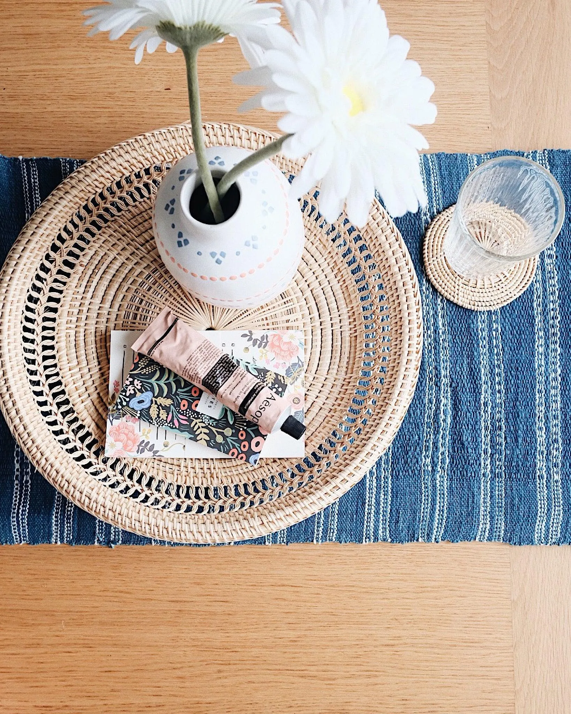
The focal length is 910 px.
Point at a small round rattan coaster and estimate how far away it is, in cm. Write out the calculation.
Location: (471, 286)
Edges: (424, 248), (517, 297)
Span in the image = sqrt((517 - 424)**2 + (297 - 248)**2) = 105 px
Actual span ~ 9.8 cm
Depth = focal length * actual span / span in the image = 910 * 9.8 / 105 = 84.9 cm
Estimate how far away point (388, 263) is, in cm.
76.3
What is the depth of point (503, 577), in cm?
85.7
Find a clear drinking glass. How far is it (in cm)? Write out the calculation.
Location: (502, 216)
Edges: (453, 268), (547, 171)
Span in the image = sqrt((547 - 453)**2 + (268 - 171)**2) = 135 px
Actual span ~ 11.9 cm
Depth = focal length * actual span / span in the image = 910 * 11.9 / 135 = 80.2 cm
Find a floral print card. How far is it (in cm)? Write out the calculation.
Location: (180, 408)
Edges: (108, 415), (303, 385)
Span in the image = sqrt((303 - 108)**2 + (415 - 385)**2) = 197 px
Actual span ~ 16.4 cm
Depth = focal length * actual span / span in the image = 910 * 16.4 / 197 = 75.8 cm
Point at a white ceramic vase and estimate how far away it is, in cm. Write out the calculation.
Location: (235, 241)
Edges: (167, 173), (287, 285)
Span in the image = sqrt((287 - 167)**2 + (285 - 173)**2) = 164 px
Actual span ~ 11.7 cm
Depth = focal length * actual span / span in the image = 910 * 11.7 / 164 = 64.9 cm
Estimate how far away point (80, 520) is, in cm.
84.0
